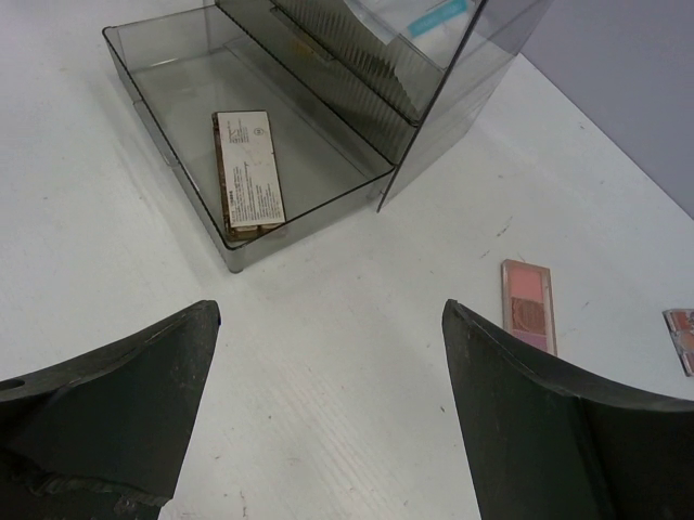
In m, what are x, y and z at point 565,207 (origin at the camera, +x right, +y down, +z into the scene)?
(0.236, -0.064, 0.457)

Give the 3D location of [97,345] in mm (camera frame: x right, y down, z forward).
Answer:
(-181, 57, 304)

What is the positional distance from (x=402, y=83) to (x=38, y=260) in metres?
0.302

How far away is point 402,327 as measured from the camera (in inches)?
14.14

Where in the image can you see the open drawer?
[161,135]

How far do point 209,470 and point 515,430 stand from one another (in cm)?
25.8

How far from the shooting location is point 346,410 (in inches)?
12.66

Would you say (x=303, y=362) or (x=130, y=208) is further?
(x=130, y=208)

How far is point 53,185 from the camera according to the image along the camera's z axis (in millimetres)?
349

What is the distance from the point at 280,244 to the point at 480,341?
0.260 m

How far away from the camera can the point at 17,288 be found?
30.9cm

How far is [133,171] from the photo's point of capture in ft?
1.210

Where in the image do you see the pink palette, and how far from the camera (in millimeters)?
(529, 306), 387 millimeters

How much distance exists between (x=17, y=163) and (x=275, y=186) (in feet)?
0.703

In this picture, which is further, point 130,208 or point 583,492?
point 130,208

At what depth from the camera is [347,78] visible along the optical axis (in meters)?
0.334

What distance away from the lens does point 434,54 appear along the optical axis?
27.1 centimetres

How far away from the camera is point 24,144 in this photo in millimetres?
358
